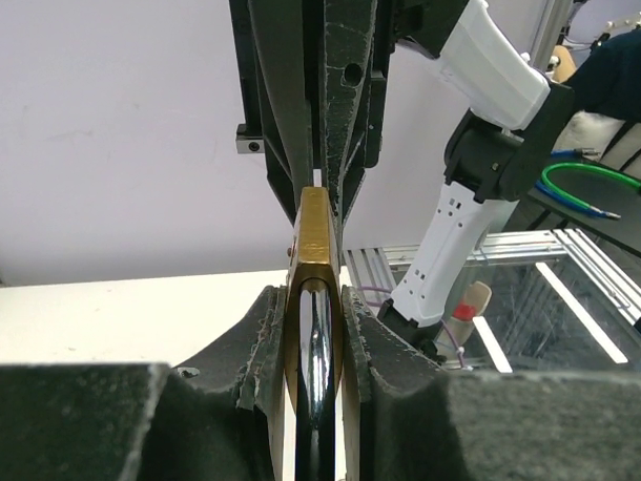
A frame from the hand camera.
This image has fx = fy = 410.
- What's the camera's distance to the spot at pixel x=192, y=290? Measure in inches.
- 31.3in
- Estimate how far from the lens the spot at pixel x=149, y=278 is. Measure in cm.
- 81.6cm
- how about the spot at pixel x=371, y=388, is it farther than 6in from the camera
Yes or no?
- no
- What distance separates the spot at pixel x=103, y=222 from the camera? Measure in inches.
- 30.7in
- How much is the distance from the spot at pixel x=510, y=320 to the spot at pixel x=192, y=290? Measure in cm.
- 60.5cm
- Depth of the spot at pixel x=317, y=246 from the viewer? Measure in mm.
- 115mm
